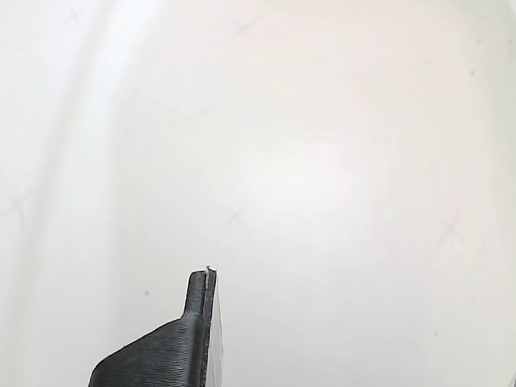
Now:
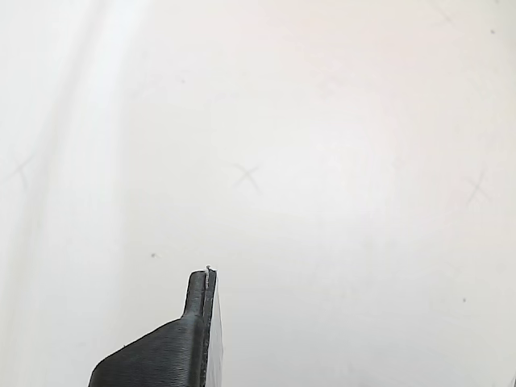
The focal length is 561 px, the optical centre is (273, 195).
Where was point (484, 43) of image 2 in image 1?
[463, 86]
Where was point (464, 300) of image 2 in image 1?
[436, 335]
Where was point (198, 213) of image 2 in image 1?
[189, 253]
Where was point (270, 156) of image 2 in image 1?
[256, 199]
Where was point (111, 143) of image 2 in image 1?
[105, 183]
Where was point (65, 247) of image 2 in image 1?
[63, 282]
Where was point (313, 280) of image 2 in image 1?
[296, 318]
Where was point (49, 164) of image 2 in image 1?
[45, 201]
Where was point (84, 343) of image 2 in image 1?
[83, 374]
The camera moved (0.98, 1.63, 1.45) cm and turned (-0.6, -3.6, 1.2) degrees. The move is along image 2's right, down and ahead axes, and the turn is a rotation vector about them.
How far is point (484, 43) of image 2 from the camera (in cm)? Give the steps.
In image 1: (463, 86)
Lens distortion: too large to triangulate
Depth by eye ≈ 29.1 cm
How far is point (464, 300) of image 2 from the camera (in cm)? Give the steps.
In image 1: (436, 335)
Lens distortion: too large to triangulate
Depth by eye ≈ 23.0 cm
